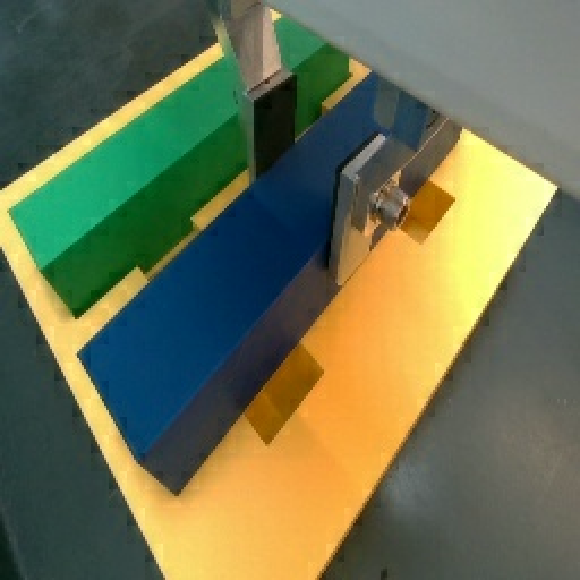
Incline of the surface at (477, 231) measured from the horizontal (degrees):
4
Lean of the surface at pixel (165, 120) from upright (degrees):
89
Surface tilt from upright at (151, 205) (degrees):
4
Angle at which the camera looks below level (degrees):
56
